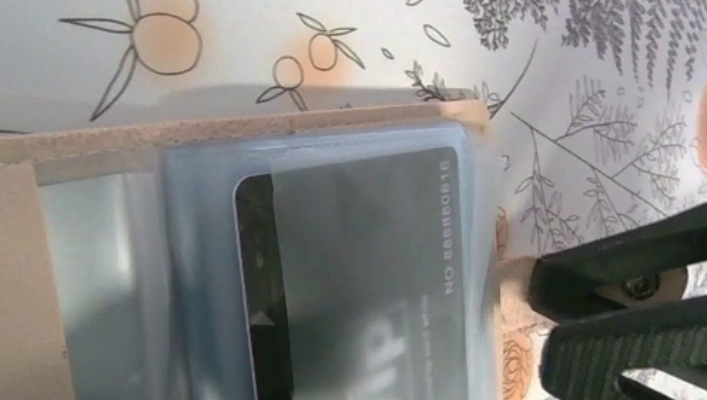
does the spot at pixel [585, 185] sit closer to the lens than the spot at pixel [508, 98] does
No.
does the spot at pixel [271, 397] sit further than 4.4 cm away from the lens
Yes.
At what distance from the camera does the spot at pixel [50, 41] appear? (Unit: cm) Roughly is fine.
8 cm.
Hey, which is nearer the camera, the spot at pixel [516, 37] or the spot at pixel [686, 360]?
The spot at pixel [686, 360].
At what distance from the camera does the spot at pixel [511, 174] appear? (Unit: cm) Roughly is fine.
16 cm.
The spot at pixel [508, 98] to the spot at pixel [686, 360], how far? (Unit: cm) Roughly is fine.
7 cm.
